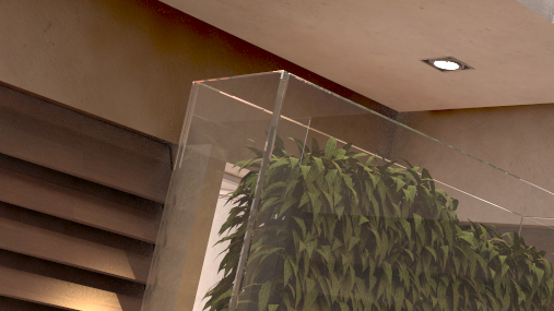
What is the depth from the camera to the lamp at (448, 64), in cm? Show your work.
Opposite edges: (422, 59), (472, 69)
True size across the line of sight ~ 21.4 cm
Size in pixels = sqrt((472 - 422)**2 + (69 - 59)**2) = 51 px
Focal length ~ 970 px
Distance = focal length * true size / size in pixels = 970 * 21.4 / 51 = 407.0 cm
